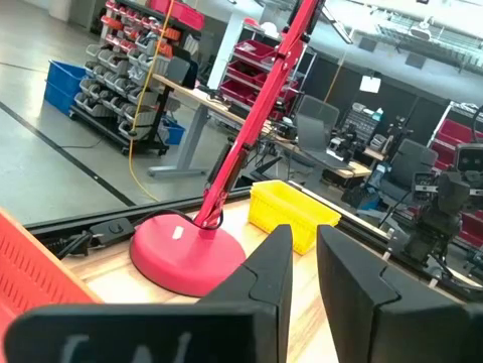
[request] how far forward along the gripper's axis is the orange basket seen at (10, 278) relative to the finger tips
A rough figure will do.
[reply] 11 centimeters
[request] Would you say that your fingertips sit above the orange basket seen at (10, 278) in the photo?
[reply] yes
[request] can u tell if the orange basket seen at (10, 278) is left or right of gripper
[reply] left
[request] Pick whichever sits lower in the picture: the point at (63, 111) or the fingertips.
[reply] the fingertips
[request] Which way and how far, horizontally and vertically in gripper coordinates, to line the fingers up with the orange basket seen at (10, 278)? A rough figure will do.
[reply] 22 centimeters left / 10 centimeters down
